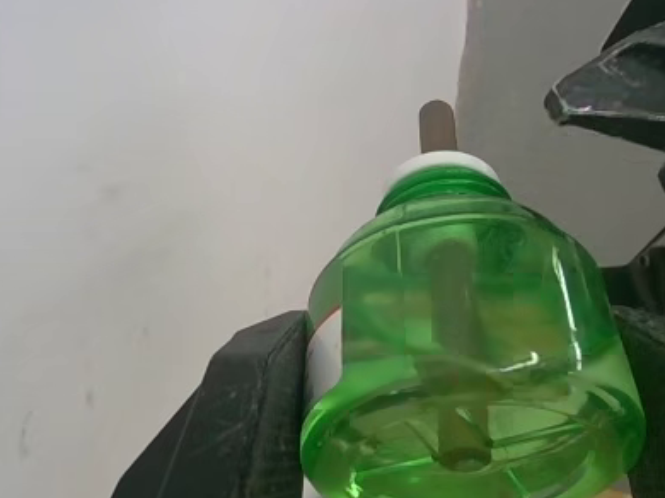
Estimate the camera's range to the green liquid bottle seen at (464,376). 70 millimeters
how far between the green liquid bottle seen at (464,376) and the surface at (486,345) 4 millimeters
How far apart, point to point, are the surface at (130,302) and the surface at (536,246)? 226 millimeters
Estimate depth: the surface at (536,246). 82 millimeters
